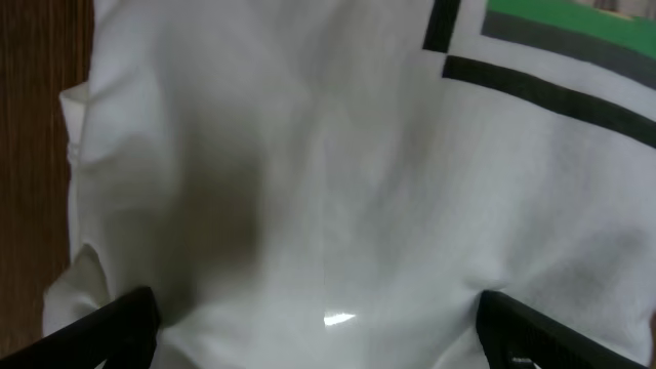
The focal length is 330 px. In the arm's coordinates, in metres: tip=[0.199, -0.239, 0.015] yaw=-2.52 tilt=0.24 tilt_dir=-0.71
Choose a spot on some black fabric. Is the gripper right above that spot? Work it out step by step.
Black fabric: pixel (581, 107)
Spot straight below the gripper: (324, 305)
Error right in the image: about 0.067 m
Error up in the image: about 0.056 m
Image right, in the arm's axes = (cos(yaw), sin(yaw)) = (cos(-2.52), sin(-2.52)) = (-0.813, -0.582)
Image up, in the arm's axes = (-sin(yaw), cos(yaw)) = (0.582, -0.813)
Move = error right * image right + error up * image up = 0.067 * (-0.813, -0.582) + 0.056 * (0.582, -0.813) = (-0.022, -0.085) m
Goal = tip + move = (0.199, -0.239) + (-0.022, -0.085) = (0.177, -0.324) m
Distance to move = sqrt((-0.022)^2 + (-0.085)^2) = 0.088 m
Lined up (within 0.02 m)? 0.088 >= 0.02, so no
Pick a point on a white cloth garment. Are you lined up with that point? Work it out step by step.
White cloth garment: pixel (322, 189)
Spot straight below the gripper: (324, 305)
Error right in the image: about -0.001 m
Error up in the image: about 0.034 m
Image right, in the arm's axes = (cos(yaw), sin(yaw)) = (cos(-2.52), sin(-2.52)) = (-0.813, -0.582)
Image up, in the arm's axes = (-sin(yaw), cos(yaw)) = (0.582, -0.813)
Move = error right * image right + error up * image up = -0.001 * (-0.813, -0.582) + 0.034 * (0.582, -0.813) = (0.021, -0.027) m
Goal = tip + move = (0.199, -0.239) + (0.021, -0.027) = (0.220, -0.266) m
Distance to move = sqrt(0.021^2 + (-0.027)^2) = 0.034 m
Lined up (within 0.02 m)? 0.034 >= 0.02, so no
